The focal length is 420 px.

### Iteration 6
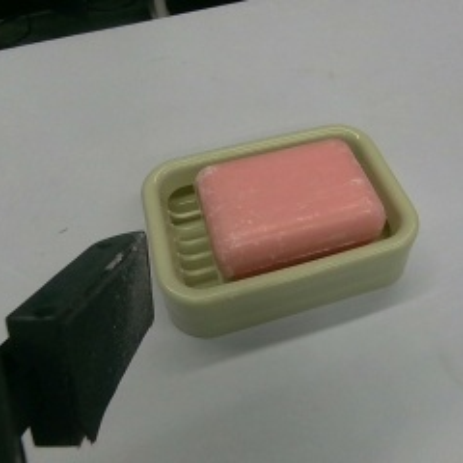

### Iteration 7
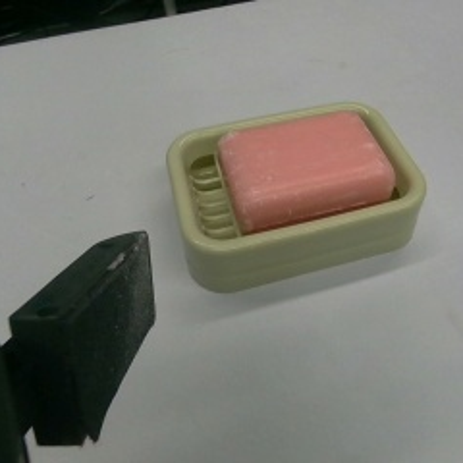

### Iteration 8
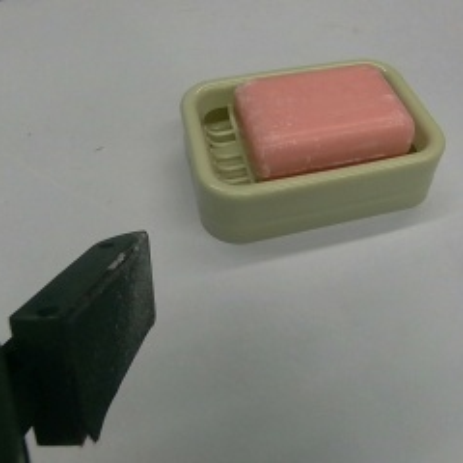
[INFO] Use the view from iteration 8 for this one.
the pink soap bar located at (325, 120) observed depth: 188 millimeters
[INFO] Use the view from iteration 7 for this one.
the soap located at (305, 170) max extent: 75 millimeters
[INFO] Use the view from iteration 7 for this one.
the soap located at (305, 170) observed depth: 193 millimeters
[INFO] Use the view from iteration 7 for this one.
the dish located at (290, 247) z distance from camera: 192 millimeters
